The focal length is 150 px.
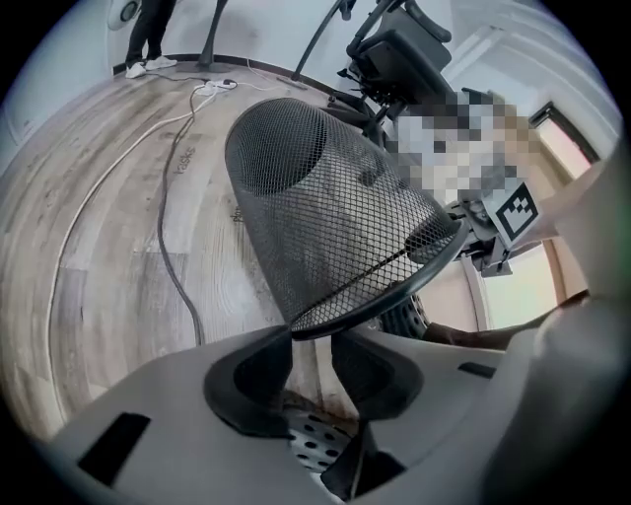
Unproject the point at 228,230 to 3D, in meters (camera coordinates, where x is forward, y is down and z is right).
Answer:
(0.237, -0.041, -0.147)

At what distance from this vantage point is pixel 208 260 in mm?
204

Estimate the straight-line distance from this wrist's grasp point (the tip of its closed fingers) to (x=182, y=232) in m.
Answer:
0.255

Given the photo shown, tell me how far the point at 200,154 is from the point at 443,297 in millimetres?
968

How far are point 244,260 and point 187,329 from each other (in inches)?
5.31

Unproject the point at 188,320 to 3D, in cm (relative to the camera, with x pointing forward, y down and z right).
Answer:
(16.1, 9.4, -17.4)

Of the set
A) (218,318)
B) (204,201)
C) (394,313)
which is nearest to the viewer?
(218,318)

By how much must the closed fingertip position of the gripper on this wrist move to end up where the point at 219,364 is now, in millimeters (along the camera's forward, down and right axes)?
(-61, -5, -48)

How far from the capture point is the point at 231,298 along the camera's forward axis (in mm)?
201

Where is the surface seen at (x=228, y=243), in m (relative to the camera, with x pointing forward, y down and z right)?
(0.229, -0.017, -0.142)

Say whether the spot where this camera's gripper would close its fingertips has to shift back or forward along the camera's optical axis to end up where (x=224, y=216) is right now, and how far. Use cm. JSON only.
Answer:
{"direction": "forward", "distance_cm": 13.2}

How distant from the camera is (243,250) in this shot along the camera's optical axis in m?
0.237

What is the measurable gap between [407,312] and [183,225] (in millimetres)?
461

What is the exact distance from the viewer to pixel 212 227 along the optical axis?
225 millimetres

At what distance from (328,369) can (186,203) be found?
39.4 centimetres

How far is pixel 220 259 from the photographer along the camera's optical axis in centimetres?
21.4

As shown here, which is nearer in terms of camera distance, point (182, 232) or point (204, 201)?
point (182, 232)

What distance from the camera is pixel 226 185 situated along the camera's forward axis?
265 mm

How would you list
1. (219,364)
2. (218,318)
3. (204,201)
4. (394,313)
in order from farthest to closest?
(394,313) > (204,201) > (218,318) > (219,364)

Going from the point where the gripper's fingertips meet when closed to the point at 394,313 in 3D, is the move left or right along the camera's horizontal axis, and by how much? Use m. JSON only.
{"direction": "right", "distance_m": 0.175}

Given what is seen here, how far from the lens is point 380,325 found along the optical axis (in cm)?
30.9

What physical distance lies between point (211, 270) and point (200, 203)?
13.2cm

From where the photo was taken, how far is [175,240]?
0.188 meters

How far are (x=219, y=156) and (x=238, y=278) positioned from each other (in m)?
0.302

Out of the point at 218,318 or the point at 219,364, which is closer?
the point at 219,364

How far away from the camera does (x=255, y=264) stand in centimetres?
23.8

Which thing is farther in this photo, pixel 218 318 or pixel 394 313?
pixel 394 313
